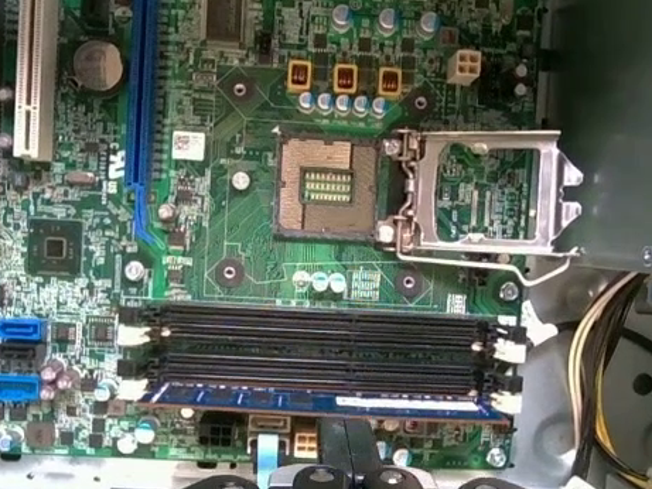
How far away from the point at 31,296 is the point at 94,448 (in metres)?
0.069

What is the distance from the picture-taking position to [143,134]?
216 millimetres

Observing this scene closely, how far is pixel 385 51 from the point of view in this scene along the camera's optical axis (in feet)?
0.766

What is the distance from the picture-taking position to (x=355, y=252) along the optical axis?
9.21 inches

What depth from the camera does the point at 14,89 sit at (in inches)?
8.40

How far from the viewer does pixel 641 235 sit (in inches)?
7.05

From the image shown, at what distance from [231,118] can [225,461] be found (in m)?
0.144

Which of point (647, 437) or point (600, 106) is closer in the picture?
point (600, 106)

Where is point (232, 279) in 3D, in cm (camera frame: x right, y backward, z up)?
(-3.9, -23.0, -1.4)

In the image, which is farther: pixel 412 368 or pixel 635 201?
pixel 412 368

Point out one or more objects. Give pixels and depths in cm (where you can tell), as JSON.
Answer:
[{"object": "ram", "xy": [333, 406]}, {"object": "processor socket", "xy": [326, 188], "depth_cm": 23.2}, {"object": "motherboard", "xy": [207, 243], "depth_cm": 22.9}]

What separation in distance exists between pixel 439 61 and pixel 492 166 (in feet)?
0.160

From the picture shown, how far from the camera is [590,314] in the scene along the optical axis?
235 mm

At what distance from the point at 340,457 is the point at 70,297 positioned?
14.6 centimetres

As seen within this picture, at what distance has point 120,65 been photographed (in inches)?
8.68

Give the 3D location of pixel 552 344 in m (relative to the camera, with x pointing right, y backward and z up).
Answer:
(0.101, -0.251, -0.045)

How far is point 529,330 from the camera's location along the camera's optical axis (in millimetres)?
242
